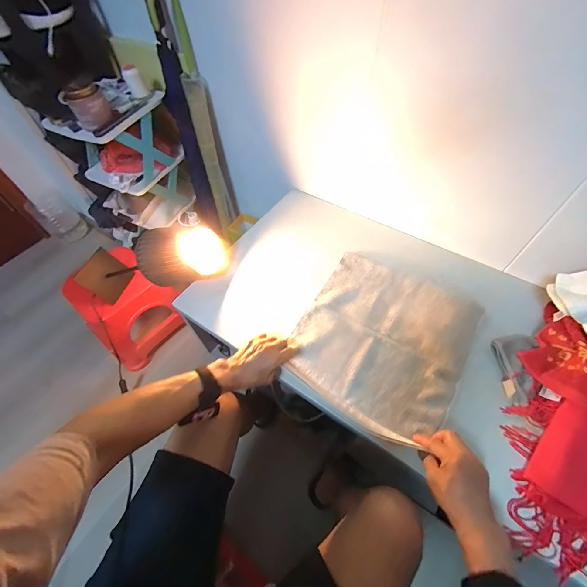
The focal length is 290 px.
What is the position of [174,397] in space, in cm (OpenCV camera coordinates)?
(-16.5, 14.4, 40.6)

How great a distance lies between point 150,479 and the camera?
48.8 cm

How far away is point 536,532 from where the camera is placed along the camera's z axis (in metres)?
0.428

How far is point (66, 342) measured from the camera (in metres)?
1.091

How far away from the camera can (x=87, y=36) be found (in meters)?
0.816

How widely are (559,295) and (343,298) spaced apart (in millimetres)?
394

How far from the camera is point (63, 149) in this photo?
100.3cm

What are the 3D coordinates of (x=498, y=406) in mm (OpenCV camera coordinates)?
(375, 206, 536)

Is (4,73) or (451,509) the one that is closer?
(451,509)

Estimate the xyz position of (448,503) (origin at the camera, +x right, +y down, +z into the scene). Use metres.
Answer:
(0.213, 0.288, 0.402)

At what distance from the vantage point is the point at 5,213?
1.141m

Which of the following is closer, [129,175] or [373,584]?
[373,584]

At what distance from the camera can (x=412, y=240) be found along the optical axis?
0.790m

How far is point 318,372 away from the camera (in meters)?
0.566

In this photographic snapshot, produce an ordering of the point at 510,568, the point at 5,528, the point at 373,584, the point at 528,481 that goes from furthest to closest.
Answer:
1. the point at 528,481
2. the point at 373,584
3. the point at 510,568
4. the point at 5,528

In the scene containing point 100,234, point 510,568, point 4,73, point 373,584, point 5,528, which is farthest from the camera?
point 100,234

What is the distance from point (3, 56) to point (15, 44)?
51 mm

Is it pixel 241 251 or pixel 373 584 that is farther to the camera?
pixel 241 251

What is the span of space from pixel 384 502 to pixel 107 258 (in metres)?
0.897

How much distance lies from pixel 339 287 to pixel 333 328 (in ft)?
0.354

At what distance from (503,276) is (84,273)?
1.098 meters

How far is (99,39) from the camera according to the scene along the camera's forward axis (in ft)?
2.790

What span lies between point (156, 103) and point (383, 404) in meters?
0.930
